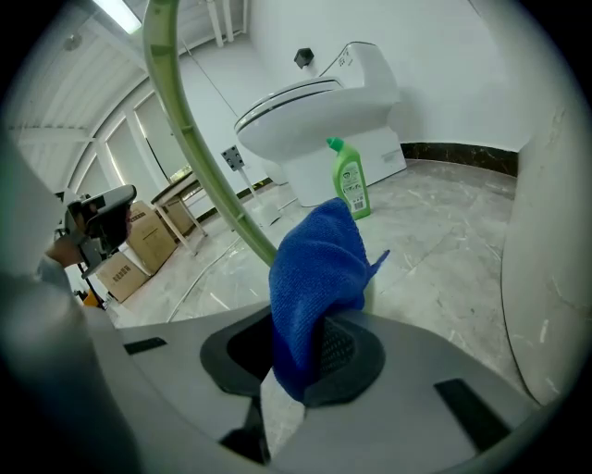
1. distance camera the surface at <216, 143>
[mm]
Depth: 1655 mm.
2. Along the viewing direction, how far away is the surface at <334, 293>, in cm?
It's about 8.3 cm away.
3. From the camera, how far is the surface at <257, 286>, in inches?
The surface at <257, 286> sits about 13.7 in away.
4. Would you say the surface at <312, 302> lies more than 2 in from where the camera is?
yes
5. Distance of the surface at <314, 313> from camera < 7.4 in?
yes
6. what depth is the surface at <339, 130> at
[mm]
453 mm, roughly.
